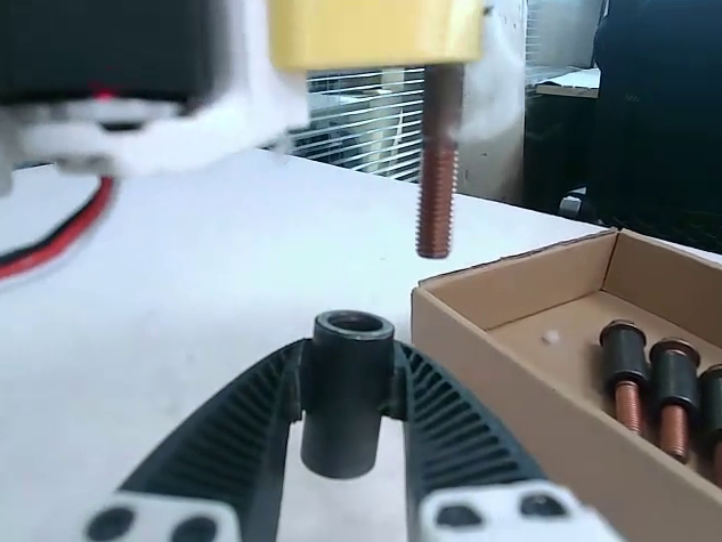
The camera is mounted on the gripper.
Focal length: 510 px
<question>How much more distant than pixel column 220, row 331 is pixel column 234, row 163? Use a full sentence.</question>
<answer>From the camera, pixel column 234, row 163 is more distant than pixel column 220, row 331 by 36 cm.</answer>
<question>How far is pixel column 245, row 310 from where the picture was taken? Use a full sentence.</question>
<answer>From the viewpoint of this photo, pixel column 245, row 310 is 33 cm away.</answer>
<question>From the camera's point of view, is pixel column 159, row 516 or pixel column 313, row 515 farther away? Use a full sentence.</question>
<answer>Of the pair pixel column 313, row 515 and pixel column 159, row 516, the one farther out is pixel column 313, row 515.</answer>
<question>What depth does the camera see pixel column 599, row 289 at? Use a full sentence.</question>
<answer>The distance from the camera to pixel column 599, row 289 comes out to 34 cm.</answer>
